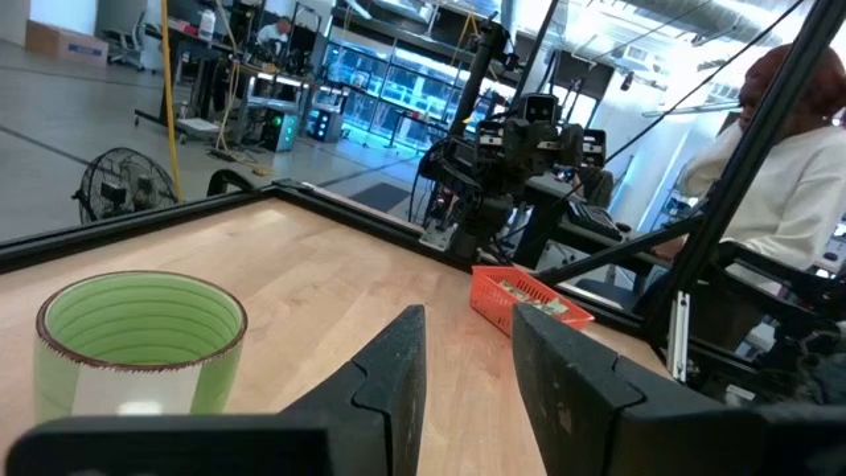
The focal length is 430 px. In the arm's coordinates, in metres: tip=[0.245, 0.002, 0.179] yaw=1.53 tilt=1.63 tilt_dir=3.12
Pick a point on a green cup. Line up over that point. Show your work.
Green cup: at (142, 329)
Where the gripper would land: below the picture
Offset right in the picture ≈ -0.139 m
Offset up in the picture ≈ 0.116 m
Picture right, in the arm's axes = (cos(yaw), sin(yaw)) = (cos(1.53), sin(1.53)) = (0.041, 0.999)
Picture up, in the arm's axes = (-sin(yaw), cos(yaw)) = (-0.999, 0.041)
Move = offset right × picture right + offset up × picture up = -0.139 × (0.041, 0.999) + 0.116 × (-0.999, 0.041) = (-0.122, -0.134) m
Goal = tip + move = (0.245, 0.002) + (-0.122, -0.134) = (0.123, -0.132) m
Distance to move = √((-0.122)² + (-0.134)²) = 0.181 m
Lined up before the move (within 0.02 m)? 0.181 ≥ 0.02, so no
